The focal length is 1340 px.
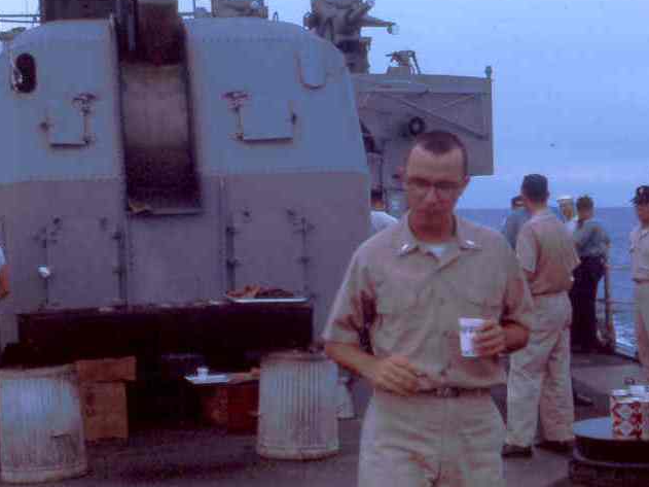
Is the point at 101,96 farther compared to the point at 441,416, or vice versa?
the point at 101,96

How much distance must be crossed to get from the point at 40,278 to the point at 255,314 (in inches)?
72.4

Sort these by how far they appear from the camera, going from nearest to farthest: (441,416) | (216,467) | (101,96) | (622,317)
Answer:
(441,416) → (216,467) → (101,96) → (622,317)

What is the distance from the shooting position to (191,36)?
1054 cm

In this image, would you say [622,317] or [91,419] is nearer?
[91,419]

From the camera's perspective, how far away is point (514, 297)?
4134mm

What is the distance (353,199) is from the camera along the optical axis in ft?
33.9

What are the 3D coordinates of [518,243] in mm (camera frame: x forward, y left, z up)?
(8594, -1248, 0)

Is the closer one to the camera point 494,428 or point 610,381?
point 494,428

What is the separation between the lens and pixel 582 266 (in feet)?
49.1

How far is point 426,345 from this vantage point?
3958 millimetres

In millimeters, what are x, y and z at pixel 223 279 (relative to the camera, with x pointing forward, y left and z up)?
(10074, 756, -270)

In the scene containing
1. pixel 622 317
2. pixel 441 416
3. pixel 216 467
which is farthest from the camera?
pixel 622 317

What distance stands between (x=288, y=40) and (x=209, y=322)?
262 cm

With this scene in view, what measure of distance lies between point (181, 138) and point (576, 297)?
6.10m

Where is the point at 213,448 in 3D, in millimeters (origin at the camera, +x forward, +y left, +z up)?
(9318, 771, -1420)

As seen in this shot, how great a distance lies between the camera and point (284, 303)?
8.90 m

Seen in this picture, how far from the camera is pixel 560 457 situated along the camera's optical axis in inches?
343

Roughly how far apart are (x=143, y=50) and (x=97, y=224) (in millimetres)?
1456

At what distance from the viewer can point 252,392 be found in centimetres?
985

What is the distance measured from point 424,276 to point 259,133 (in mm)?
6423

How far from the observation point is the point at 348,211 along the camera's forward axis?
1029cm

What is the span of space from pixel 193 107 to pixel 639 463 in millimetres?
5954
